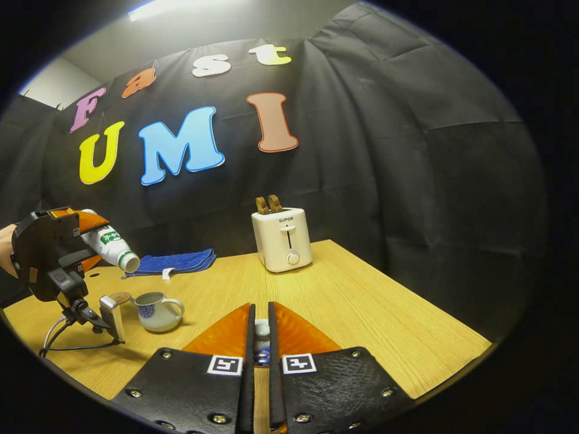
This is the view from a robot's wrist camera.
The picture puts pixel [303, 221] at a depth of 18.9 inches.
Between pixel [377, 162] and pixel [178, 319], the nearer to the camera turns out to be pixel [178, 319].
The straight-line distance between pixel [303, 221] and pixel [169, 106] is 32.2 inches.
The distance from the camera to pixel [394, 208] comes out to 21.5 inches.
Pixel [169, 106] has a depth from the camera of 23.9 inches.
